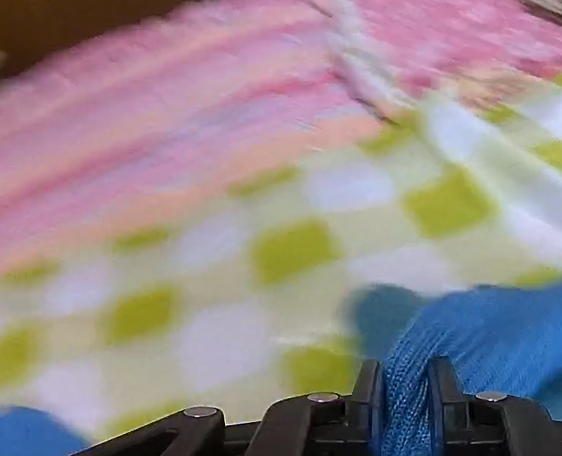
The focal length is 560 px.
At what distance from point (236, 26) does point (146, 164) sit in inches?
14.71

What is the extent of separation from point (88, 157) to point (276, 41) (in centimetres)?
28.8

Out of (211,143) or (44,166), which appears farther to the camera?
(44,166)

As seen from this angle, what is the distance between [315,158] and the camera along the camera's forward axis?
450 mm

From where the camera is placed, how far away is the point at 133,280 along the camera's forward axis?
39.9 cm

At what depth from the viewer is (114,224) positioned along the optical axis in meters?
0.47

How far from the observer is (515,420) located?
8.1 centimetres

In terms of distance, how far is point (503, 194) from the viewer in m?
0.34

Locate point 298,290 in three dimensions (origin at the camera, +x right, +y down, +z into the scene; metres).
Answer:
(0.010, 0.036, 0.331)

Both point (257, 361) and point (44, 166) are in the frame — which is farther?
point (44, 166)

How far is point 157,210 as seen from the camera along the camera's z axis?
1.563 feet

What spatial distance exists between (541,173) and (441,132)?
0.10m

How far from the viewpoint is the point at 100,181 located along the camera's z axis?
0.56 meters

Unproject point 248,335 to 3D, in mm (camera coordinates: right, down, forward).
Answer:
(-20, 61, 317)

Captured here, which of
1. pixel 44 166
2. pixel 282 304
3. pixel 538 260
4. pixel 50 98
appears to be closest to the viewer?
pixel 538 260

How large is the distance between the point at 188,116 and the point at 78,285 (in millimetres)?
262

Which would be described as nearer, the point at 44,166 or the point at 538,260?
the point at 538,260

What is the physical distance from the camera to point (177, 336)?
33.6 cm

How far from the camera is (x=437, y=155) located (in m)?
0.40

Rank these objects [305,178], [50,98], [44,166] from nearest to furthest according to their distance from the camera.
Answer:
[305,178], [44,166], [50,98]

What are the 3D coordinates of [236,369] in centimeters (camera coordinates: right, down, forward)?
(-2.6, 7.7, 30.2)

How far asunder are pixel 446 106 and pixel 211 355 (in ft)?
0.84

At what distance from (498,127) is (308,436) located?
0.37 metres
